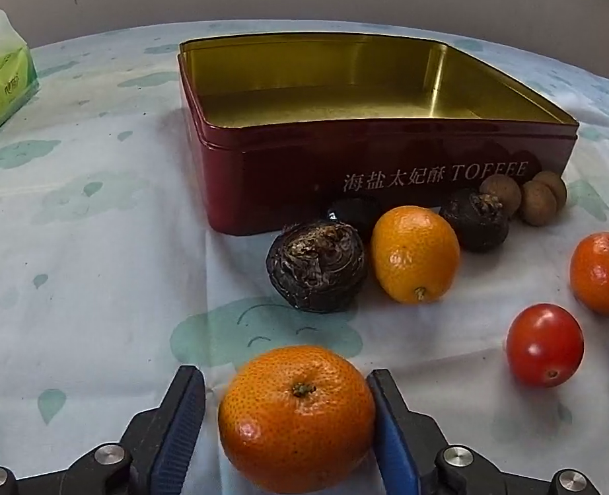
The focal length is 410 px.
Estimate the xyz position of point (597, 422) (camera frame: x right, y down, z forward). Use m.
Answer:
(0.116, 0.065, 0.117)

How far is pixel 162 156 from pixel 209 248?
92 mm

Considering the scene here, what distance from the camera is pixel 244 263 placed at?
0.169m

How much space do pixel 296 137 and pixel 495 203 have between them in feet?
0.323

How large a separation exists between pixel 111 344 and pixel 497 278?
0.165 meters

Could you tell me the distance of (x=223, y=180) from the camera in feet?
0.541

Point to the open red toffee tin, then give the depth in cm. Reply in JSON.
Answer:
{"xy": [281, 182], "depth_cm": 17.0}

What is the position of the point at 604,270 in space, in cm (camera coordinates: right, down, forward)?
(13.6, 0.8, 14.7)

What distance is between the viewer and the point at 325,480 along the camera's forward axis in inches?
3.50

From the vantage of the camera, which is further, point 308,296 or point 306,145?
point 306,145

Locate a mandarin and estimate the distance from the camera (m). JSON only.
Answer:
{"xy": [298, 419], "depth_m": 0.088}

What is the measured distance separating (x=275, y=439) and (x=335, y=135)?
4.78 inches

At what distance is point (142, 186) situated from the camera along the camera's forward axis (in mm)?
208

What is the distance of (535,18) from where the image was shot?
2.240ft

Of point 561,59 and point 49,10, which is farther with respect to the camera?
point 561,59

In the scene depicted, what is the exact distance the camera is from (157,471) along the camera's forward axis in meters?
0.068

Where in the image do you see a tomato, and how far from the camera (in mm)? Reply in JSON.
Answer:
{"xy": [545, 345], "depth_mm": 118}

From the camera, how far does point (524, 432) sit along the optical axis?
0.383 feet

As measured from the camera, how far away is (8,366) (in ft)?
0.390

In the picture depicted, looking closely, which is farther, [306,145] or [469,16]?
[469,16]
